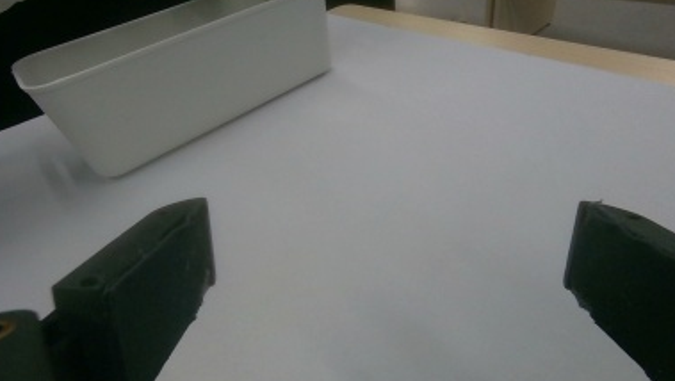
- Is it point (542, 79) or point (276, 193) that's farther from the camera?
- Point (542, 79)
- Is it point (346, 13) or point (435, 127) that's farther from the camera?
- Point (346, 13)
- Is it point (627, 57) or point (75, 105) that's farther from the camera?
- Point (627, 57)
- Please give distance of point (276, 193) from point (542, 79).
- Roughly 10.6 in
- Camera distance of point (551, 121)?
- Roughly 12.2 in
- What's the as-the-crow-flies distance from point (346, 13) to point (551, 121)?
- Roughly 17.8 in
